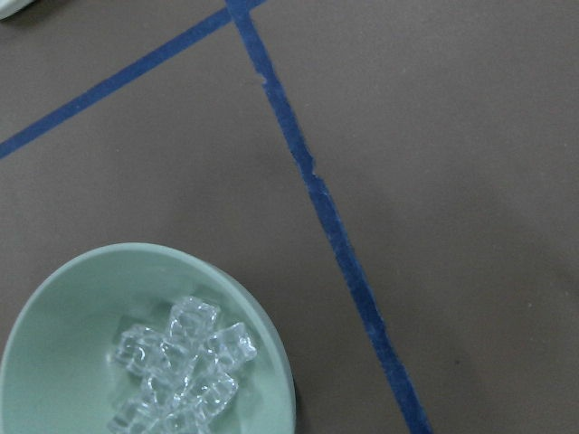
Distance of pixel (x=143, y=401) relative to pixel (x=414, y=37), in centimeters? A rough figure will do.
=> approx 23 cm
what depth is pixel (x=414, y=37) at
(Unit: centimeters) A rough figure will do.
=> Roughly 21 cm.
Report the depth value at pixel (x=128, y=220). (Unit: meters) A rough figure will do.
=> Somewhere near 0.24 m.
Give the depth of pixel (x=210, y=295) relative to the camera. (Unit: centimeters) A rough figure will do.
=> Roughly 20 cm.
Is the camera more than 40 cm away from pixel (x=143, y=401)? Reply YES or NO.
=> NO
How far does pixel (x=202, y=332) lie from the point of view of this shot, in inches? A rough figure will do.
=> About 8 in.
